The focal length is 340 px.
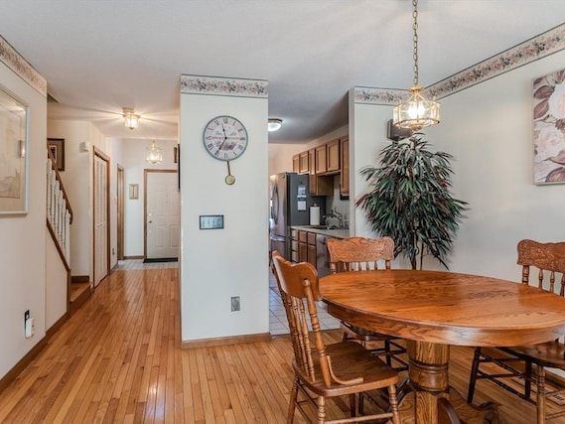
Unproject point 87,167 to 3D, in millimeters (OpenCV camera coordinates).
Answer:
(-2565, -588, 4497)

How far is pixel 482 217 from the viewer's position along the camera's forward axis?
2854mm

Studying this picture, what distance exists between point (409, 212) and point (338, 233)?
63.3 inches

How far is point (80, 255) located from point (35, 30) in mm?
3116

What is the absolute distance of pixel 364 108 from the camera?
3283mm

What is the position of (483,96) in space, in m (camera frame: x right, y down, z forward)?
(1.62, -0.93, 2.82)

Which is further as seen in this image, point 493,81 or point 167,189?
point 167,189

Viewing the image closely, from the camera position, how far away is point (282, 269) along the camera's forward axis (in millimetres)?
1453

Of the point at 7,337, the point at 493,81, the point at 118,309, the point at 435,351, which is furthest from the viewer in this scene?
the point at 118,309

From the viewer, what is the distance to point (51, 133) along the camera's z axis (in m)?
4.38

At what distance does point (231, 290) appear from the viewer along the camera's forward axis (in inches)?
120

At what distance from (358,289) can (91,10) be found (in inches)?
82.7

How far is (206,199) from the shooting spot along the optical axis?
2978mm

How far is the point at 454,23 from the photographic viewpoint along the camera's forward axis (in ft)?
7.06

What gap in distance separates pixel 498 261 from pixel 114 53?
3272mm

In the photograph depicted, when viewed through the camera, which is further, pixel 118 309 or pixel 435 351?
pixel 118 309

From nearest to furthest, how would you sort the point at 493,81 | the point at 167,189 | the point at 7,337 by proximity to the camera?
the point at 7,337, the point at 493,81, the point at 167,189

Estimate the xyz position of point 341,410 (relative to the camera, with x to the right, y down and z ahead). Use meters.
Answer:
(0.34, 1.14, 1.99)

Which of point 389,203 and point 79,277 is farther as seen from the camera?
point 79,277

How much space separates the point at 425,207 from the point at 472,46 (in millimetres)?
1202

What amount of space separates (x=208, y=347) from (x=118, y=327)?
1.07 metres

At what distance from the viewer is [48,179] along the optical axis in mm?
3285

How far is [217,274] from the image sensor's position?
3007 mm
